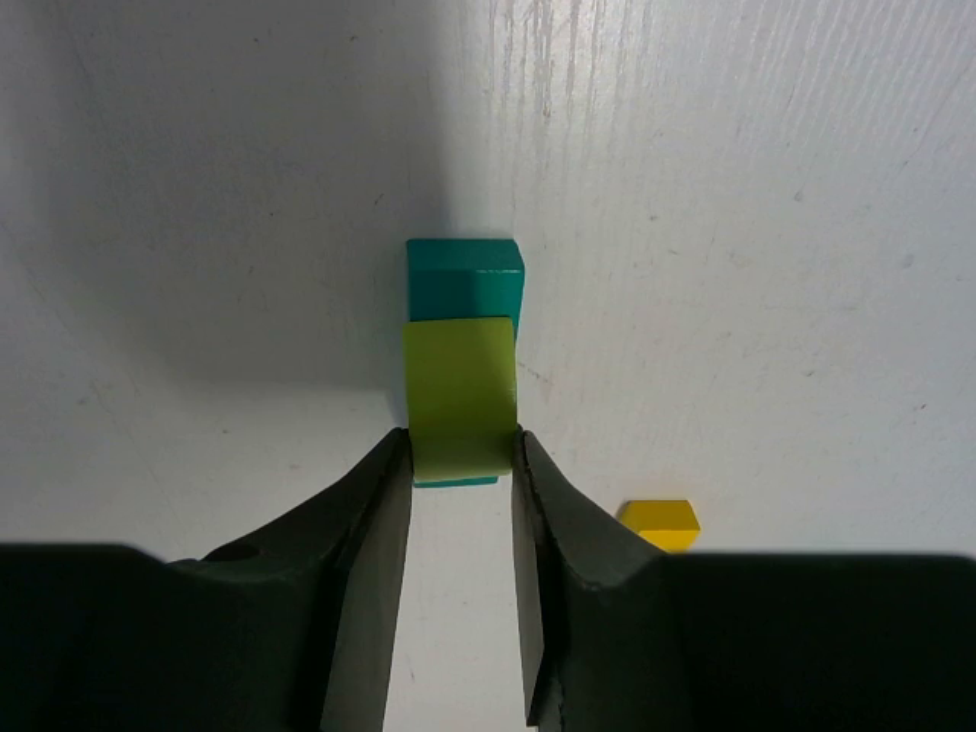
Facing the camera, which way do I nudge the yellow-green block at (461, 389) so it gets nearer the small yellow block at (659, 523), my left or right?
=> left
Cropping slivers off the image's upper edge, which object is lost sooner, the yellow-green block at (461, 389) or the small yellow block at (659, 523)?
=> the yellow-green block
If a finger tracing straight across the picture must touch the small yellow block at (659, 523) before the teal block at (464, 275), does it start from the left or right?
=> right
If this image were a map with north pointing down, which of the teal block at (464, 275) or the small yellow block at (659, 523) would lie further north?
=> the small yellow block
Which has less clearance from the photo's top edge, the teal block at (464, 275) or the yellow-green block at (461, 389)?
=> the teal block
